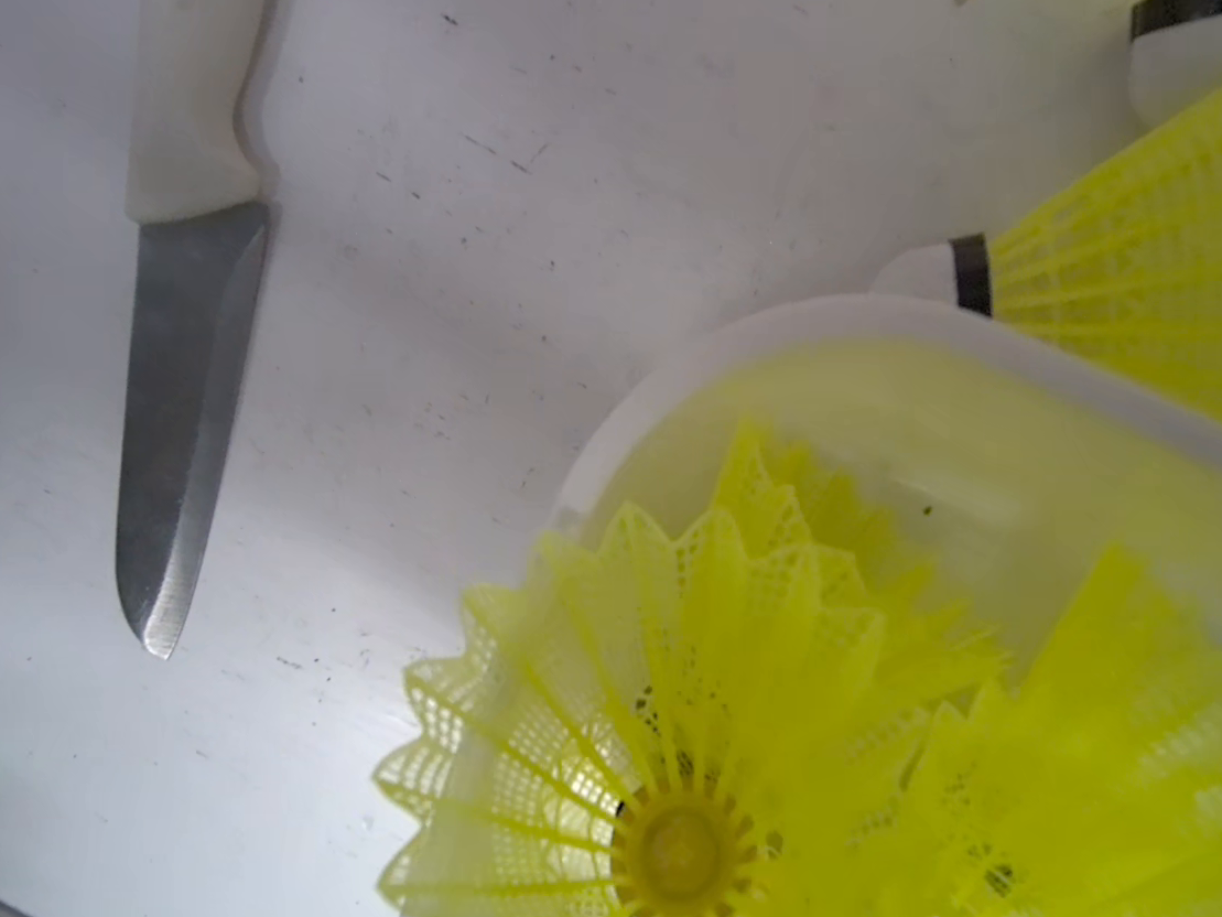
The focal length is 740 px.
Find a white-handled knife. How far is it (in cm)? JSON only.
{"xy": [195, 189], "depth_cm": 15.7}
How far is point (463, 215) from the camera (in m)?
0.164
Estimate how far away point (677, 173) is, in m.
0.161
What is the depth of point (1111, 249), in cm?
14.6
